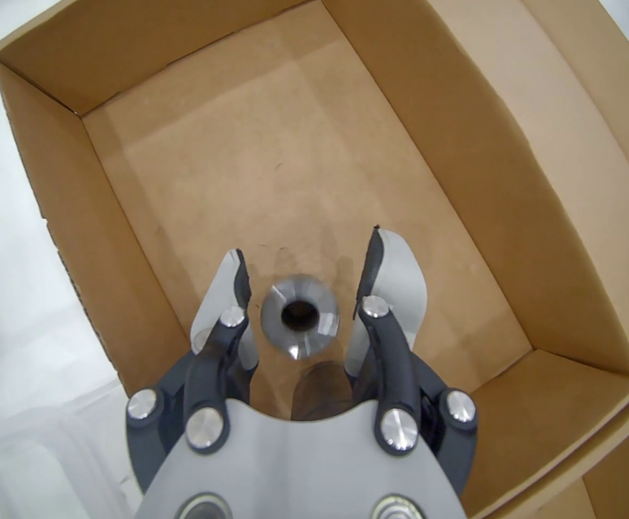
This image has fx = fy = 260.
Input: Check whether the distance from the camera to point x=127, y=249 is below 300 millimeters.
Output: yes
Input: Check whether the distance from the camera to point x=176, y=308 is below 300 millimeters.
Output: yes
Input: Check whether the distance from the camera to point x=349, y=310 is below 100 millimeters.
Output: no
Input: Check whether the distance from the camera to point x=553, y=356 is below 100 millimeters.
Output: no
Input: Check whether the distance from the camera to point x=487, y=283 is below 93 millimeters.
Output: no
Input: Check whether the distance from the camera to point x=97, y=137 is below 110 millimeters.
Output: no
